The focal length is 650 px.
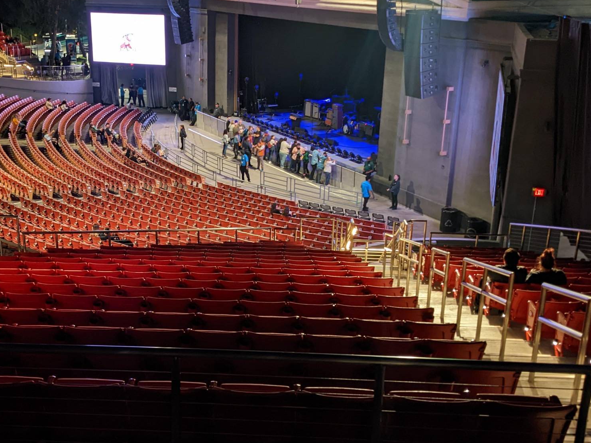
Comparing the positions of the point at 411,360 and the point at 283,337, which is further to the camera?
the point at 283,337

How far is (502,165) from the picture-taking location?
1487cm

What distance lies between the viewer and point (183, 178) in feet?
68.4

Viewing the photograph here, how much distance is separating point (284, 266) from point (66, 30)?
34580mm

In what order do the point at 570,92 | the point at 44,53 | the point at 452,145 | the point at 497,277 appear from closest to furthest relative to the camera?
the point at 497,277, the point at 570,92, the point at 452,145, the point at 44,53

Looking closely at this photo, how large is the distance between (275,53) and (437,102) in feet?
49.7

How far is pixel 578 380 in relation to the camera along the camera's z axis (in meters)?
3.97

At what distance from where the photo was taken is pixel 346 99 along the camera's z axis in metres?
32.3

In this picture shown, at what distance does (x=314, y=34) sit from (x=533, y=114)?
67.4 ft

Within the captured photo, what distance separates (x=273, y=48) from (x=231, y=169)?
10542mm

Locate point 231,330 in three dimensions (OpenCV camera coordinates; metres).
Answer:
(-0.51, 0.86, 5.15)

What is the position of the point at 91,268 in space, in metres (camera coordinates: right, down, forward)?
(-2.62, 0.60, 8.18)

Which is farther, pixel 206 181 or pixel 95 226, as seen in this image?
pixel 206 181

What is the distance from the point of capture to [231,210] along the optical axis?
56.4 ft

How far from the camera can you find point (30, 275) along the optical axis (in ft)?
24.2

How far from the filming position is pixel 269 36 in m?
32.0

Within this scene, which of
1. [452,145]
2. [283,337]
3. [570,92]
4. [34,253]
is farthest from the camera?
[452,145]

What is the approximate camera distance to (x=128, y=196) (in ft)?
60.3

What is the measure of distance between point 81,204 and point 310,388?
14476 millimetres

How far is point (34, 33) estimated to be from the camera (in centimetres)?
3802

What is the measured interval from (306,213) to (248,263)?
8.53 metres

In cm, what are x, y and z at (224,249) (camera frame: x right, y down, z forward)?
(-120, 46, 1088)

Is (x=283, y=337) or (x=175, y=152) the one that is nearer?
(x=283, y=337)
